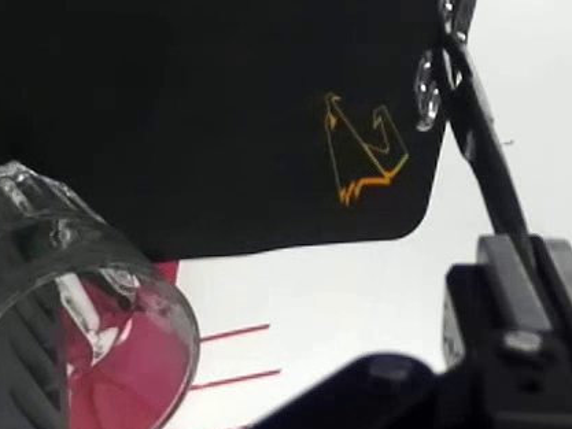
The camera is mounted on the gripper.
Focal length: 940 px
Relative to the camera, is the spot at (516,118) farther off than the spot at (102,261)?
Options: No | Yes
Yes
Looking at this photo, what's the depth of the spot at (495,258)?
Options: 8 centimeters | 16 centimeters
16 centimeters
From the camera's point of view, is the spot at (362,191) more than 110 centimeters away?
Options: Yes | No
No
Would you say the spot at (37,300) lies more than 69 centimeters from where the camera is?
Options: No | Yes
No
